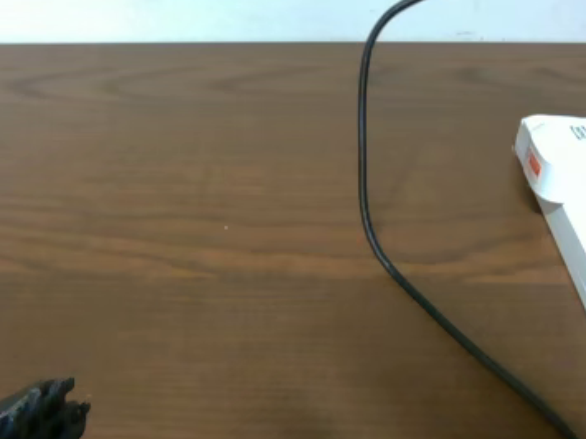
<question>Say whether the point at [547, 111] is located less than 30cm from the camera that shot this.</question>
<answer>No.</answer>
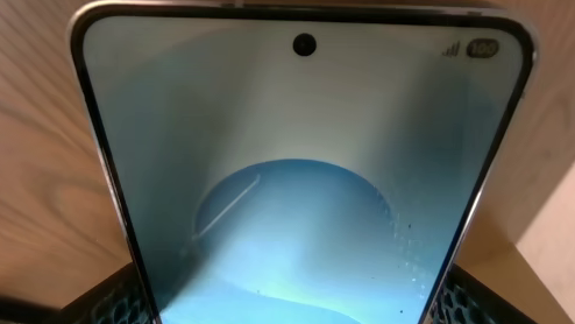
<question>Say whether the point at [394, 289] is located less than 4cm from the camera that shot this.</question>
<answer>No.</answer>
